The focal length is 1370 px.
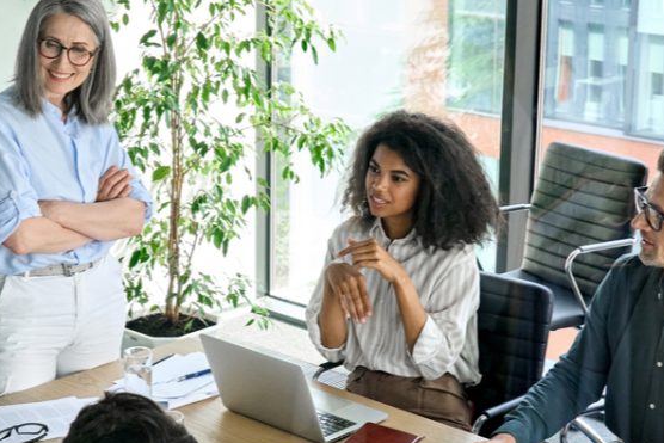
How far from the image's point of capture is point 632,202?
15.4 feet

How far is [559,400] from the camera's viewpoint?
3.13 meters

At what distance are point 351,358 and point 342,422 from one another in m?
0.46

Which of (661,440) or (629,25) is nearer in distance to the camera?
(661,440)

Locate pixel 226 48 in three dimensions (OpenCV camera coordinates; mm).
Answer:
(-392, -640, 5091)

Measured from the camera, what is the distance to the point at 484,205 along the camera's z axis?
3438 millimetres

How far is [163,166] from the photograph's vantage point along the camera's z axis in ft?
16.7

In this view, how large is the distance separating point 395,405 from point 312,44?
97.7 inches

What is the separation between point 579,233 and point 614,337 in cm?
176

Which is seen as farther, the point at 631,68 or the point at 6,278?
the point at 631,68

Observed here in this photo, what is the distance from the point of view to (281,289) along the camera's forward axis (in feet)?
20.6

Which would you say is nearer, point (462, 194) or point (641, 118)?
point (462, 194)

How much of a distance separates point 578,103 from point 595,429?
183cm

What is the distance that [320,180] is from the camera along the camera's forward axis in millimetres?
6054

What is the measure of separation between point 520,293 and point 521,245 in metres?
1.96

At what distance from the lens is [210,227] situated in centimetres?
515

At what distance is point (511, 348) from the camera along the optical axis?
11.4ft

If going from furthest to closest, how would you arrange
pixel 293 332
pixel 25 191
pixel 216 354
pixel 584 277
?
pixel 293 332
pixel 584 277
pixel 25 191
pixel 216 354

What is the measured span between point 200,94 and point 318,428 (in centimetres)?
242

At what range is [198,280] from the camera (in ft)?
17.5

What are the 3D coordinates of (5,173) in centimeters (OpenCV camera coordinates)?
(-86, -13, 357)

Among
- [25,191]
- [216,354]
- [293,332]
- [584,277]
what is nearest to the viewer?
[216,354]

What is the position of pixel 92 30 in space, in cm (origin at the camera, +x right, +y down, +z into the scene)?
(-64, -51, 367)
